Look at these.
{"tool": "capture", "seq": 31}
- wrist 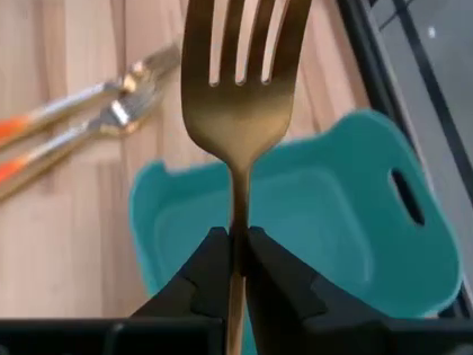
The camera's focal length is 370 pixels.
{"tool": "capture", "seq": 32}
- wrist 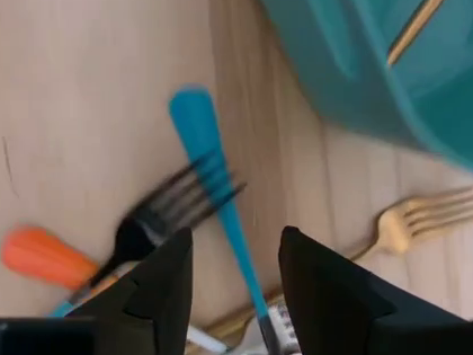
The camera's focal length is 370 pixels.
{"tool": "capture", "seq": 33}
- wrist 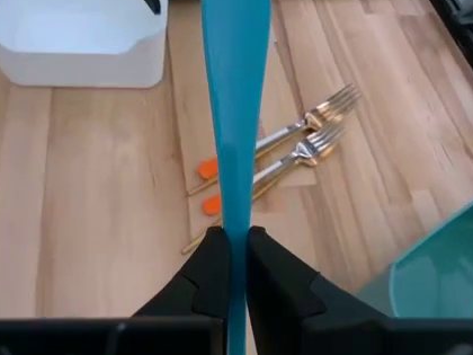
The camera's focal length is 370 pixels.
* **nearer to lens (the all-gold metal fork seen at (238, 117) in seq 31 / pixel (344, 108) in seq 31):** the all-gold metal fork seen at (238, 117) in seq 31
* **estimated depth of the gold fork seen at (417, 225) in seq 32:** 7.7 inches
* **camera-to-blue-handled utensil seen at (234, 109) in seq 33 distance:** 4.1 inches
